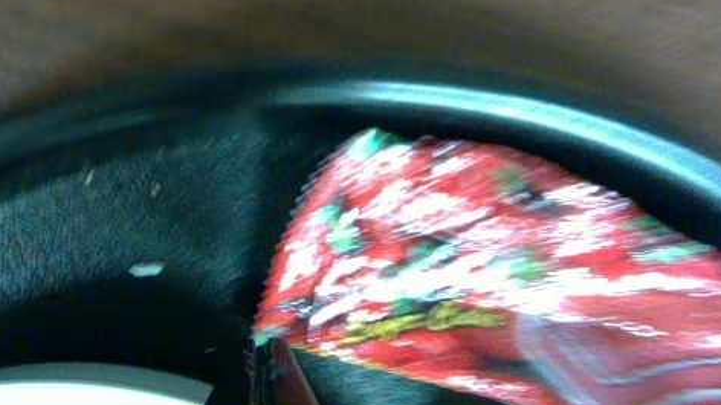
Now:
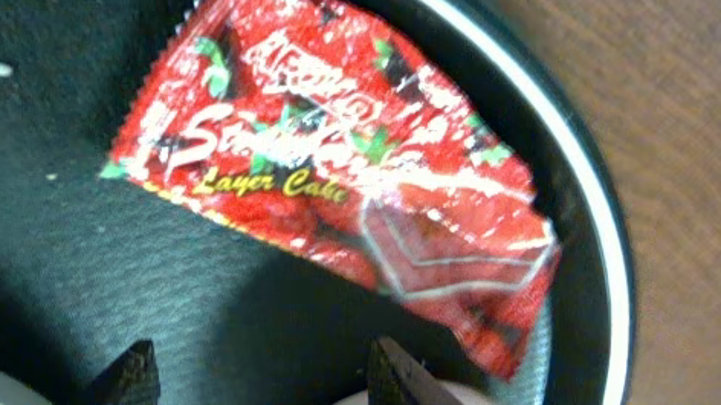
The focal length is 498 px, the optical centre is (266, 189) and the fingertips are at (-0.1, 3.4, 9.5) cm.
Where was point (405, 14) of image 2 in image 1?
[522, 137]
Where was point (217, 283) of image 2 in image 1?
out of view
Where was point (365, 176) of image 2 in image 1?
[521, 297]
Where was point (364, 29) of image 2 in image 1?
[483, 161]
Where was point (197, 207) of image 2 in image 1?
[346, 357]
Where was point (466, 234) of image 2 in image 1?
[664, 337]
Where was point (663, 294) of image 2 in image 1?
out of view
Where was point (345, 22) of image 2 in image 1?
[462, 158]
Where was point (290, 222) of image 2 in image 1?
[446, 359]
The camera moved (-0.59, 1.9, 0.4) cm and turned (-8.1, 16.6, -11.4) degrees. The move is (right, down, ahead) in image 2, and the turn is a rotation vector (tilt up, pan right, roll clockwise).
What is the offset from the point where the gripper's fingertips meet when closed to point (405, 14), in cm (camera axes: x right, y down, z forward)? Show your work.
Same point in image 1: (522, 137)
Lens distortion: small
With the camera's turn undone = (522, 137) rotated by (8.1, -16.6, 11.4) degrees = (374, 107)
Parallax in y = 107 - 14 = 93 px
Pixels from centre = 107 - 189 = -82 px
Depth = (focal length · move down - pixels from centre · move ahead) / parallax = (498 · 1.9 - (-82) · 0.4) / 93 = (946.2 - (-32.8)) / 93 = 979 / 93 = 10.5 cm
Right of the camera = (x - centre x) · depth / focal length = (405 - 266) · 10.5 / 498 = 2.9 cm
Down from the camera = (y - centre y) · depth / focal length = (14 - 189) · 10.5 / 498 = -3.7 cm
Offset = (right, down, depth) - fingertips = (2.9, -3.7, 10.5) - (-0.1, 3.4, 9.5) = (3.0, -7.1, 1.0) cm
Between the fingers? no
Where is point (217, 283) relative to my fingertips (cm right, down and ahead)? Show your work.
Same point in image 1: out of view, so can't triangulate
Depth by eye ≈ 13.6 cm
Right of the camera = (x - centre x) · depth / focal length = (217 - 266) · 13.6 / 498 = -1.3 cm
Down from the camera = (y - centre y) · depth / focal length = (283 - 189) · 13.6 / 498 = 2.6 cm
Offset = (right, down, depth) - fingertips = (-1.3, 2.6, 13.6) - (-0.1, 3.4, 9.5) = (-1.2, -0.8, 4.1) cm
Between the fingers? no
